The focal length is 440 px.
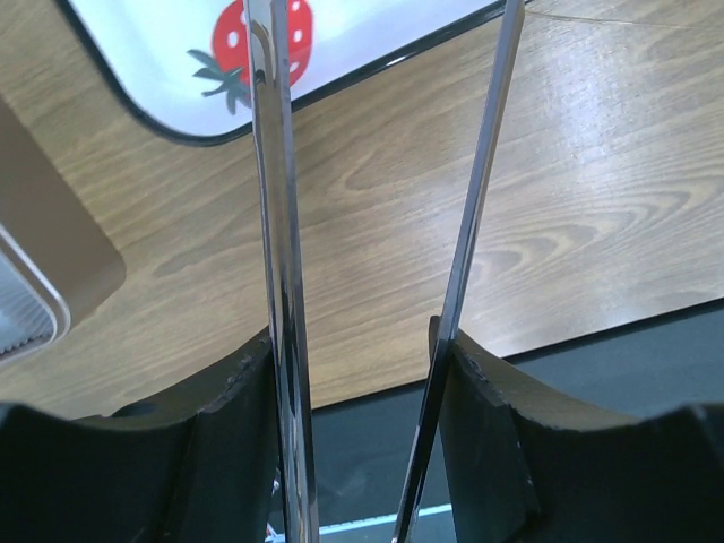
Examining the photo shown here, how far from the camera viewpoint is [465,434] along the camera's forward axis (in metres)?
0.10

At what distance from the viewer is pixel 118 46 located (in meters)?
0.20

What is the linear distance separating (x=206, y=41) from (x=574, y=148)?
0.608 ft

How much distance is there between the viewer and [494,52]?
20.2 centimetres

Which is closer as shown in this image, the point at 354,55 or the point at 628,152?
the point at 354,55

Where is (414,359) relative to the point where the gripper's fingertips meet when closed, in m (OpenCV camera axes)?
(0.034, 0.037, 0.140)

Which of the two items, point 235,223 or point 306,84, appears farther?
point 235,223

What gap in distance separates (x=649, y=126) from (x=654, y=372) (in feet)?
0.52

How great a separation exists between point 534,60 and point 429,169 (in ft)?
0.23

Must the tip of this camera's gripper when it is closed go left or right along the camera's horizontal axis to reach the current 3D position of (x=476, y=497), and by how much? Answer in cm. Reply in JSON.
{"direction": "right", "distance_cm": 2.5}

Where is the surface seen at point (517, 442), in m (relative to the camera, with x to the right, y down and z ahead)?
(0.023, 0.025, 0.067)

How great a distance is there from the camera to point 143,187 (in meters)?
0.25

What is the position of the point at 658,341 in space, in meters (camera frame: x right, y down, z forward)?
(0.179, 0.040, 0.268)

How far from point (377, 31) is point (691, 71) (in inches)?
5.68

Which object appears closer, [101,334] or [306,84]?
[306,84]

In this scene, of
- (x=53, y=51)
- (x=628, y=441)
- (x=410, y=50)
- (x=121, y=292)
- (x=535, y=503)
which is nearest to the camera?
(x=628, y=441)

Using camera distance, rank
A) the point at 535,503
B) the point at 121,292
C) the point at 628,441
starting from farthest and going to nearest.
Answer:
the point at 121,292 → the point at 535,503 → the point at 628,441

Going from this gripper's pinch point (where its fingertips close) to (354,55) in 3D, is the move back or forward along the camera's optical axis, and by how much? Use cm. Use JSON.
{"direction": "forward", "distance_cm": 4.7}

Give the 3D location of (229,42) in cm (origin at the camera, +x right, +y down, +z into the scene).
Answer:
(-6.4, -10.9, 20.5)

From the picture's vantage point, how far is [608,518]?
0.05 metres

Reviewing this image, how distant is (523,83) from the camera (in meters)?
0.21

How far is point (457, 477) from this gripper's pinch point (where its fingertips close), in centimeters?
5.7

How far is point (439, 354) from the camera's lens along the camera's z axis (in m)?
0.14

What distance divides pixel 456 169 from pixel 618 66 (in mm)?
85

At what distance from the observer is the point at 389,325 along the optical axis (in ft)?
0.91

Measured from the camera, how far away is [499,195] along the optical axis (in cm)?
23.4

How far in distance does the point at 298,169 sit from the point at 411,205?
0.06m
